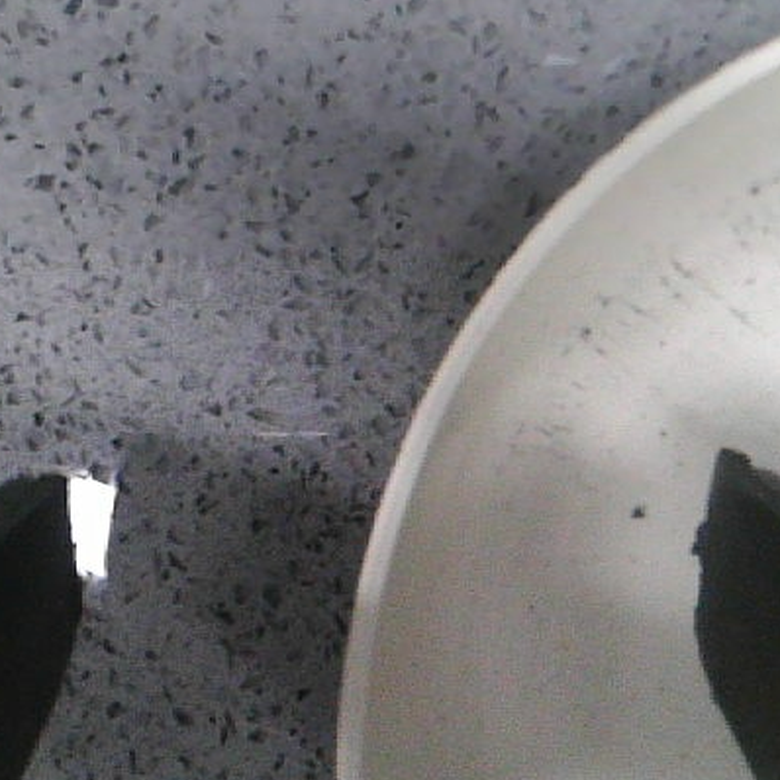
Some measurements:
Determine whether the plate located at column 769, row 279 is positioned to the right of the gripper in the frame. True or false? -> true
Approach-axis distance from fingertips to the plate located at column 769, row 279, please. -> around 3.4 centimetres
